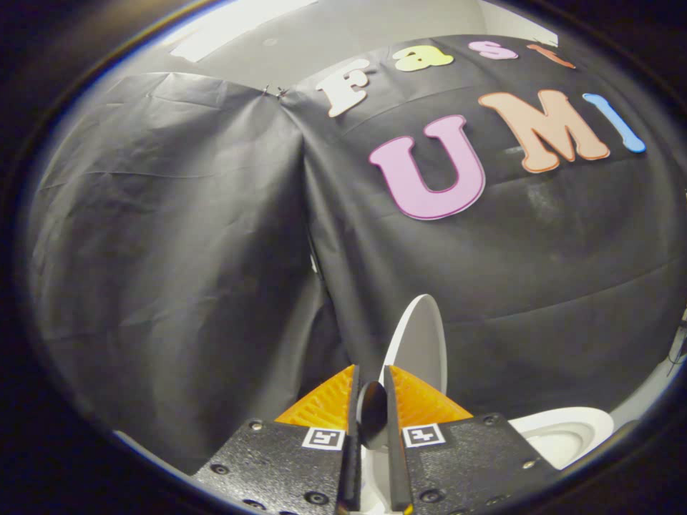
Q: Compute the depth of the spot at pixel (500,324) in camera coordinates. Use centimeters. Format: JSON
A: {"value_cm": 39.6}
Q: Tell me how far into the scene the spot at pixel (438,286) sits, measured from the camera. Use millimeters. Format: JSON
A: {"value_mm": 482}
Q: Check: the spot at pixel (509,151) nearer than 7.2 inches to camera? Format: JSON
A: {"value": false}
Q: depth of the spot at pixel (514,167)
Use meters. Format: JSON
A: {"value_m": 0.392}
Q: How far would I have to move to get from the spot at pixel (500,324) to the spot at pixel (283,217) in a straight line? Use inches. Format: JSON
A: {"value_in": 24.0}
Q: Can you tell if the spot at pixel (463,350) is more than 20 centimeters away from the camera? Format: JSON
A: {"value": true}
